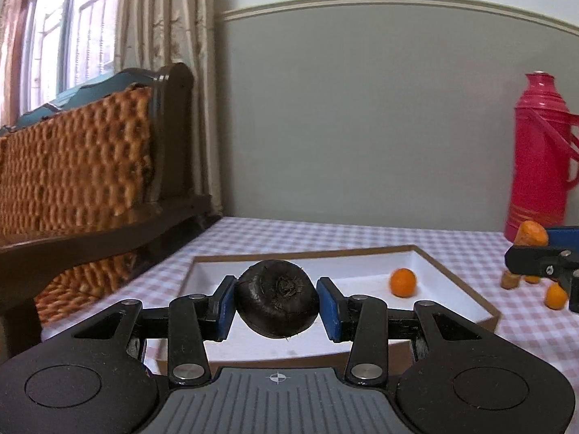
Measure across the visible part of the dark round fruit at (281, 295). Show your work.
Actual span ≈ 3.6 cm
Edge pixels: (242, 319), (309, 279)
Span in pixels = √((309 − 242)² + (319 − 279)²) = 78 px
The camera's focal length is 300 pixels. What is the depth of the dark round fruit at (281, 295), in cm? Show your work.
Depth = focal length × actual span ÷ span in pixels = 300 × 3.6 ÷ 78 = 13.8 cm
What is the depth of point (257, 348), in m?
0.285
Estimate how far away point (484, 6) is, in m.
0.473
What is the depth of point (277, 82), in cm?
69.3
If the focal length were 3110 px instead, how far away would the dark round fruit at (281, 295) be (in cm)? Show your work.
Depth = focal length × actual span ÷ span in pixels = 3110 × 3.6 ÷ 78 = 143.5 cm
